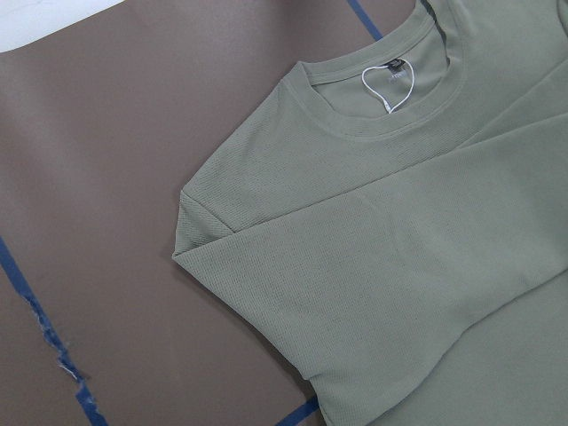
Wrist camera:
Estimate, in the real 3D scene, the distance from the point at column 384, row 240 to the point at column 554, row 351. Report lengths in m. About 0.185m
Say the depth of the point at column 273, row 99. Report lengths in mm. About 392mm
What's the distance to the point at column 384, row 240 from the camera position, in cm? About 37.5cm
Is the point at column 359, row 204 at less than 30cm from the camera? No
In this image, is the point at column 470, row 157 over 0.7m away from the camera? No
